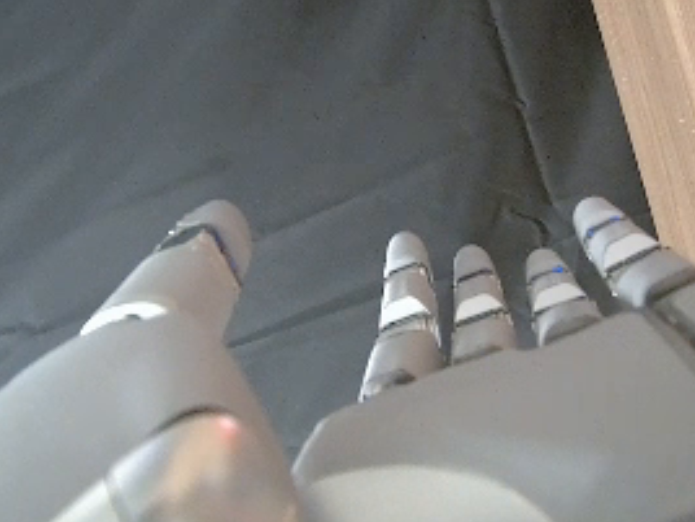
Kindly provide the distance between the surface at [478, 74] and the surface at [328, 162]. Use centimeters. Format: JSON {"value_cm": 16.6}
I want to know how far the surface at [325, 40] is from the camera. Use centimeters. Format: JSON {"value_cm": 58.2}
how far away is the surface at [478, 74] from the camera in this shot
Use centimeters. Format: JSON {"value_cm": 52.7}
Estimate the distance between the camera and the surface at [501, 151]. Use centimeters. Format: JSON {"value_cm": 51.4}
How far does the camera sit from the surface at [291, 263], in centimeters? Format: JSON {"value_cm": 57.7}
